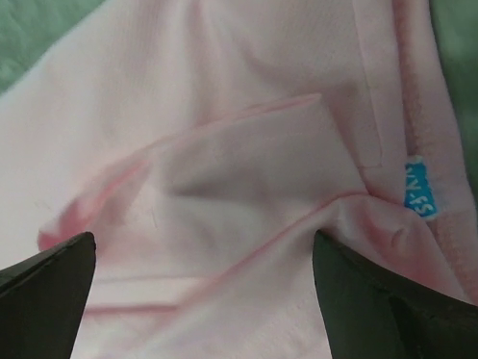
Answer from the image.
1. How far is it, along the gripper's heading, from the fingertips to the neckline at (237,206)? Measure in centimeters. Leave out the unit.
1.1
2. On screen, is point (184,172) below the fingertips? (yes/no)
No
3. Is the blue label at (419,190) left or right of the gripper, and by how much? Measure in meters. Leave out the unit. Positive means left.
-0.073
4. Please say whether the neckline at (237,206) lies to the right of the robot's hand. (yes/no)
Yes
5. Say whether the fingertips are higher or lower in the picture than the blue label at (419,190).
Lower
